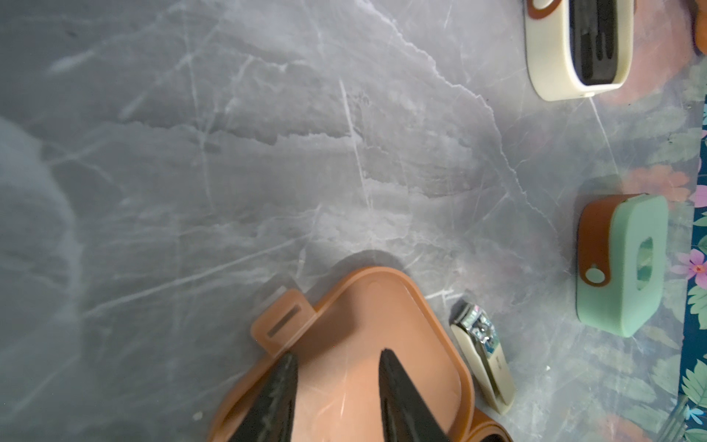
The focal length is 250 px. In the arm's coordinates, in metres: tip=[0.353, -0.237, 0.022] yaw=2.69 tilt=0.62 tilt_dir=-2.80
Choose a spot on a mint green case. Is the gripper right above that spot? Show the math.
Mint green case: pixel (615, 307)
Spot straight below the gripper: (334, 352)
Gap right in the picture ≈ 0.236 m
Gap up in the picture ≈ -0.015 m, ignoring height (the point only appears above the landing spot because of the viewpoint)
Picture right, in the arm's axes = (cos(yaw), sin(yaw)) = (cos(2.69), sin(2.69)) = (-0.900, 0.436)
Picture up, in the arm's axes = (-sin(yaw), cos(yaw)) = (-0.436, -0.900)
Move = gap right × picture right + gap up × picture up = 0.236 × (-0.900, 0.436) + (-0.015) × (-0.436, -0.900) = (-0.206, 0.116) m
Target = tip + move = (0.353, -0.237) + (-0.206, 0.116) = (0.147, -0.121) m
Length of the move = √((-0.206)² + 0.116²) = 0.236 m
Lined up (within 0.02 m)? 0.236 ≥ 0.02, so no
